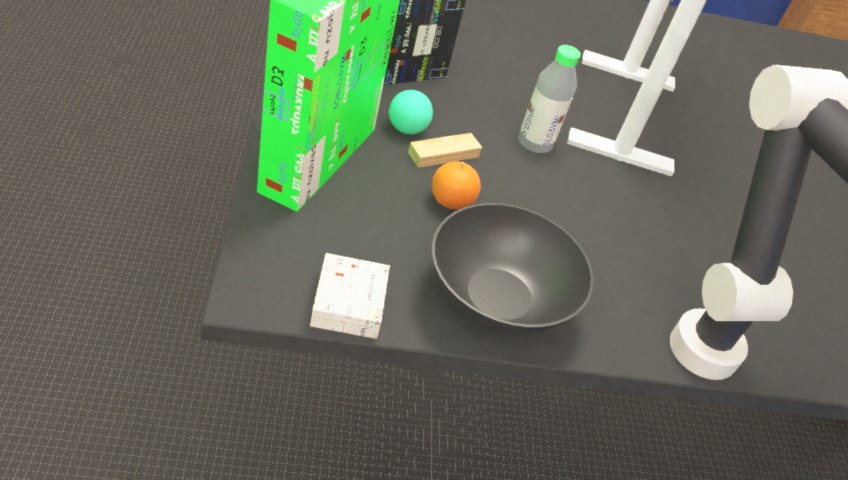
**Question:** distance the point at (653, 440) and the bottle located at (550, 102)
**Answer:** Straight-line distance, the point at (653, 440) to the bottle located at (550, 102): 1.0 metres.

**Question:** How far off is the bottle located at (550, 102) from whoever took this picture?
**Answer:** The estimated depth of the bottle located at (550, 102) from the camera is 1.1 metres.

**Question:** 0.48 metres: is the bowl located at (511, 268) farther than that from the camera?
**Answer:** Yes

**Question:** Determine whether the ball located at (410, 112) is located at a distance greater than 2 metres from the camera.
**Answer:** No

**Question:** What's the camera's distance to the block located at (444, 150)?
**Answer:** The image puts the block located at (444, 150) at a depth of 1.1 metres.

**Question:** For this image, determine the depth of the point at (157, 310).
**Answer:** Seen from the camera, the point at (157, 310) lies at a depth of 1.8 metres.

